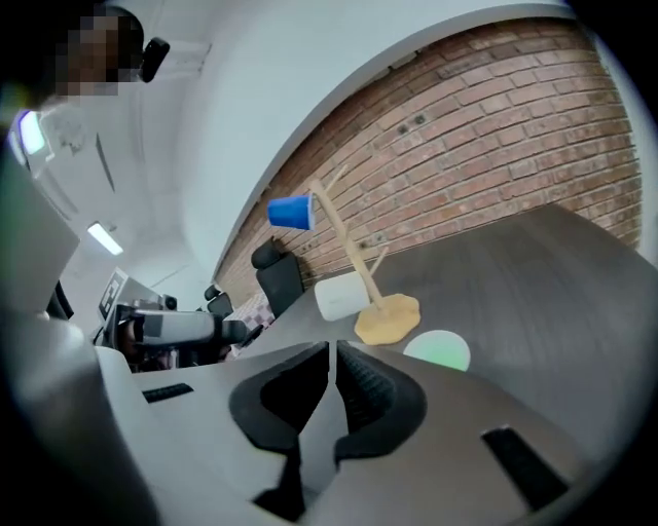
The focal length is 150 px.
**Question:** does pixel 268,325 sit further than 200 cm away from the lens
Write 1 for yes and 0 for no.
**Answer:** 0

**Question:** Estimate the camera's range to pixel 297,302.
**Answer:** 80.0 cm

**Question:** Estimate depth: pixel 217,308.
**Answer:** 196.3 cm

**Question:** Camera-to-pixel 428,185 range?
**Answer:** 49.3 cm

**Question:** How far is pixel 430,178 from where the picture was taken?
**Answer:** 47.6 cm

